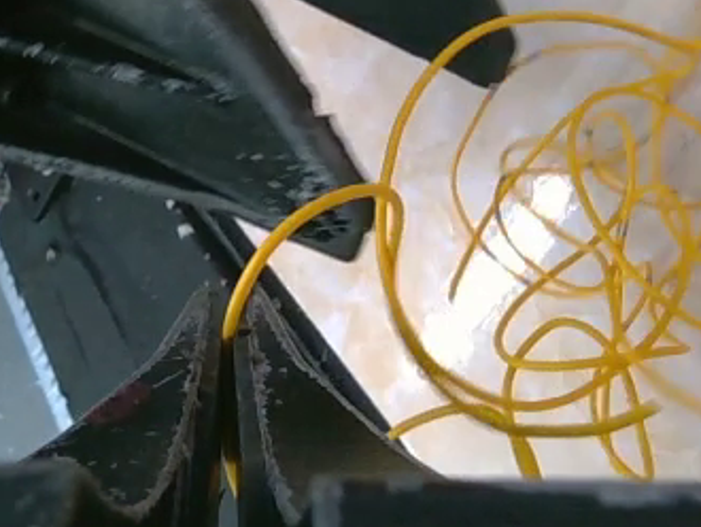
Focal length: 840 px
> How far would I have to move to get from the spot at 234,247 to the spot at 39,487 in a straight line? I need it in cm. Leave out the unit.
31.6
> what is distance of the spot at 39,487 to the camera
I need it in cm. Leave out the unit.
3.3
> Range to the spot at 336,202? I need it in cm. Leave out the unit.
14.2
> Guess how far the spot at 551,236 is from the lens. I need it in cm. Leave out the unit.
25.4
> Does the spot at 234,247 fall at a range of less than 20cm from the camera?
No.
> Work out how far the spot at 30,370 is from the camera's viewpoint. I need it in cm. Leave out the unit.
43.2
